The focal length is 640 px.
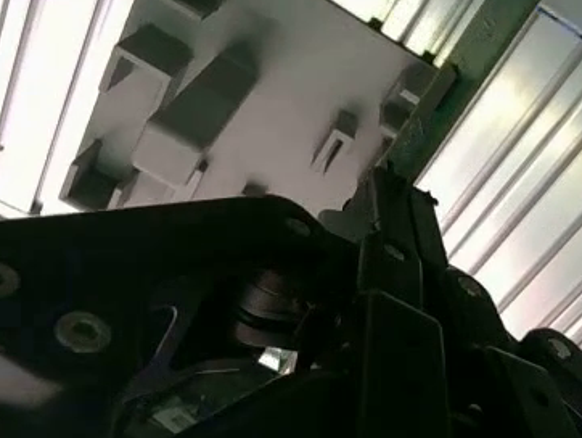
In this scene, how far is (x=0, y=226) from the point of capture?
0.286 ft

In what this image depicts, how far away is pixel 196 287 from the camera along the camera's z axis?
99 mm

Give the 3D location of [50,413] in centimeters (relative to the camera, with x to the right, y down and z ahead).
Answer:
(-2.6, 2.1, 7.2)

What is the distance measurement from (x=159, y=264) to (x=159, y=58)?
337 millimetres

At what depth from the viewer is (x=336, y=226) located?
137mm

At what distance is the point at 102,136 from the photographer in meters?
0.47

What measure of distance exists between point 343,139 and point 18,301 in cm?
35.0

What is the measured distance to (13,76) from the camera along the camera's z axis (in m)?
0.47

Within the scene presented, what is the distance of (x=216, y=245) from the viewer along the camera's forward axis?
0.336 feet

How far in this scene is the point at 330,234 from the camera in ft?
0.40

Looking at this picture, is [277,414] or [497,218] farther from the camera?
[497,218]

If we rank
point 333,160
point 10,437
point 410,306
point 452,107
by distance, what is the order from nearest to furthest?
point 10,437 → point 410,306 → point 452,107 → point 333,160

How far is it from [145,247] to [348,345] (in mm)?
33

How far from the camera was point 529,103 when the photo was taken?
411 millimetres

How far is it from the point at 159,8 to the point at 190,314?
1.172ft

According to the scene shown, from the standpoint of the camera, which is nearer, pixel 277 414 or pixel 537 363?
pixel 277 414

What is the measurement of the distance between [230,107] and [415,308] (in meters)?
0.28

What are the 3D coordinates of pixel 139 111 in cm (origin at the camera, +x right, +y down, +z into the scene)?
(-10.4, -7.4, 45.8)

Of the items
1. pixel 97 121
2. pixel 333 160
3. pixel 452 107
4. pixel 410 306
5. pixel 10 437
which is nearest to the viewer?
pixel 10 437

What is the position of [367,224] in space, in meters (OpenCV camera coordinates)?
(0.017, 0.001, 0.143)

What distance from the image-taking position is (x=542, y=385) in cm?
9.4

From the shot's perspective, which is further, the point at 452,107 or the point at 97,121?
the point at 97,121

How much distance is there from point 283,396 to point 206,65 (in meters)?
0.38
